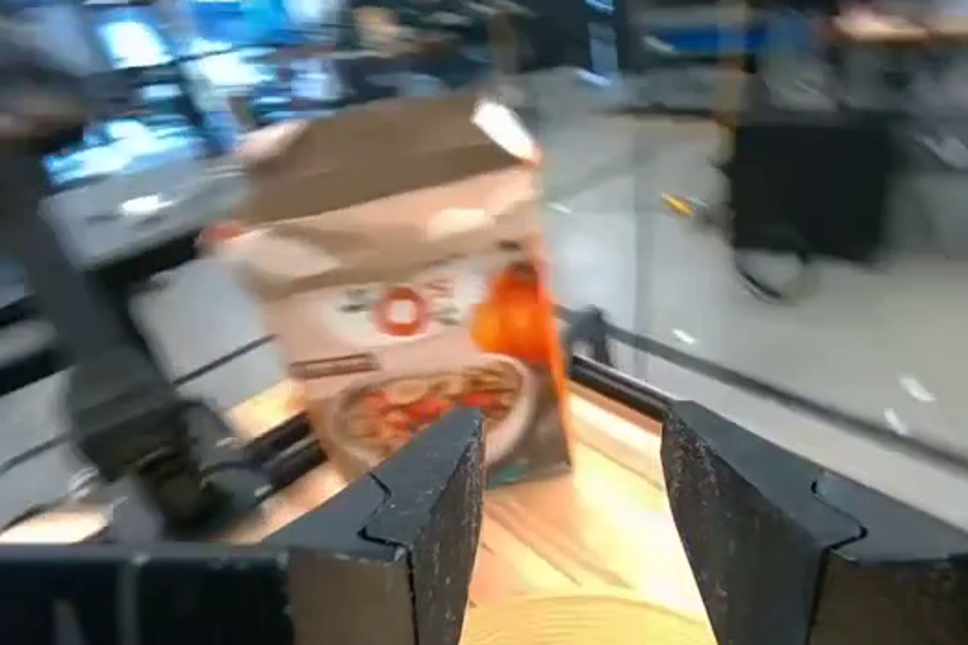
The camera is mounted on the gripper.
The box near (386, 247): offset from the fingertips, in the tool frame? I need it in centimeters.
9.7cm left, 3.5cm down, 26.8cm forward
